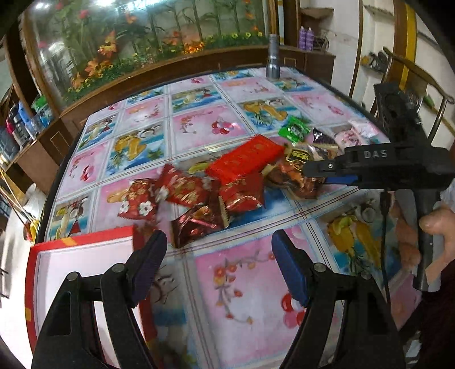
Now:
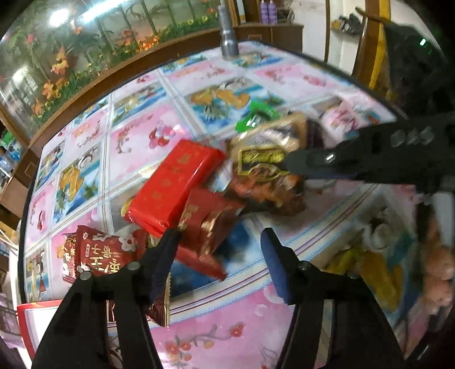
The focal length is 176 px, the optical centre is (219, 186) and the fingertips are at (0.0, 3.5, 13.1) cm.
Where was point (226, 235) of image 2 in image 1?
[269, 193]
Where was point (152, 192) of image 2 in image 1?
[232, 160]
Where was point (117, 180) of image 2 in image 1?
[184, 150]
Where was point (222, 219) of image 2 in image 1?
[269, 184]
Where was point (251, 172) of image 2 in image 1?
[293, 162]
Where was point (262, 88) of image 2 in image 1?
[296, 109]
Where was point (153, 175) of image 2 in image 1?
[231, 151]
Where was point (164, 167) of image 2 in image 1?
[241, 148]
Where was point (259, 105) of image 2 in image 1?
[294, 120]
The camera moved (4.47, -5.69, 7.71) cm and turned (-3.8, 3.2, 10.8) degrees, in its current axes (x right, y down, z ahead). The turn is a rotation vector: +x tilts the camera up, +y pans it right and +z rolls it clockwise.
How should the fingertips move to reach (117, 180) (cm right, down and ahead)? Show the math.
In image 1: (184, 150)
Lens distortion: too large to triangulate
Depth by eye ≈ 19.5 cm
Right of the camera ≈ -12.9 cm
Down from the camera ≈ -0.7 cm
Offset = (right, down, depth) - fingertips = (-12.9, -0.7, 19.5) - (0.0, 3.5, 13.1) = (-12.9, -4.2, 6.4) cm
Between the fingers? no
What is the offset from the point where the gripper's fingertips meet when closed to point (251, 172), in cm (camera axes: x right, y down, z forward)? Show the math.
In image 1: (293, 162)
Lens distortion: too large to triangulate
Depth by eye ≈ 12.9 cm
Right of the camera = (x - centre x) · depth / focal length = (251 - 219) · 12.9 / 176 = 2.3 cm
Down from the camera = (y - centre y) · depth / focal length = (172 - 186) · 12.9 / 176 = -1.0 cm
Offset = (right, down, depth) - fingertips = (2.3, -1.0, 12.9) - (0.0, 3.5, 13.1) = (2.3, -4.5, -0.2) cm
Between the fingers? no
